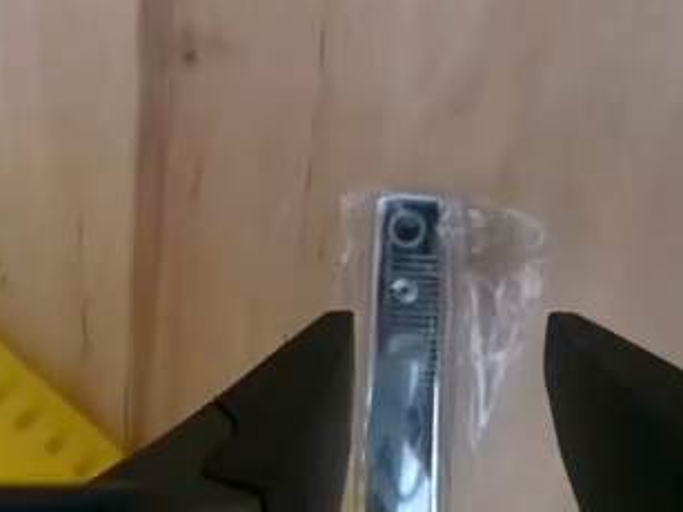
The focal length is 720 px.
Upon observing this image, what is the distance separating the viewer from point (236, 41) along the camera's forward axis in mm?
128

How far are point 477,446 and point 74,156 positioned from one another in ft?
0.318

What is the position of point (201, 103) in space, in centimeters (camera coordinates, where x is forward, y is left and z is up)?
(13.2, 2.5, 2.8)

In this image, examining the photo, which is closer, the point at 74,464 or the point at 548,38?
the point at 548,38

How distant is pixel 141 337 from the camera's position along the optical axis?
0.150m

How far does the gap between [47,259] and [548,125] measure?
0.329 feet

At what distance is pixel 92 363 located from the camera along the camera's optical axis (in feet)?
0.503

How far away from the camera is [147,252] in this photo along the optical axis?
14.3 centimetres

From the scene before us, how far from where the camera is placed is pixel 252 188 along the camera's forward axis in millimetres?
136

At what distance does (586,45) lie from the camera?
0.388ft

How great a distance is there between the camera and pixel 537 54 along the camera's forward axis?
0.394ft

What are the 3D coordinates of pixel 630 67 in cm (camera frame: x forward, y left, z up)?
(11.8, -4.9, 3.2)

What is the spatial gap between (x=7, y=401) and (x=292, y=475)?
0.092 meters

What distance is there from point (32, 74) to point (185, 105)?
30 mm

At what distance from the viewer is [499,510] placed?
149 mm

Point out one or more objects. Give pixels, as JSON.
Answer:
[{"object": "clear wrapper", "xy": [406, 330]}]
